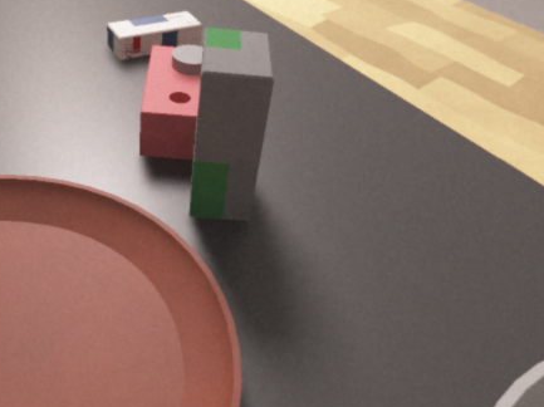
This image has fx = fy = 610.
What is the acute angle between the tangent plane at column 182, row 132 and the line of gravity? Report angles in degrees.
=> 0 degrees
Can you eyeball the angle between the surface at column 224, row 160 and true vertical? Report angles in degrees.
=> 0 degrees
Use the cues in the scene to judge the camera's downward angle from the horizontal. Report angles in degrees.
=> 41 degrees
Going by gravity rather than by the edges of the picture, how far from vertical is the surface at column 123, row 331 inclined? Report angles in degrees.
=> 90 degrees
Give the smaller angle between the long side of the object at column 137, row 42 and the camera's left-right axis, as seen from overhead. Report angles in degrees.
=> 34 degrees
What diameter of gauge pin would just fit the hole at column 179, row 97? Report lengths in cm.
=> 1.0 cm
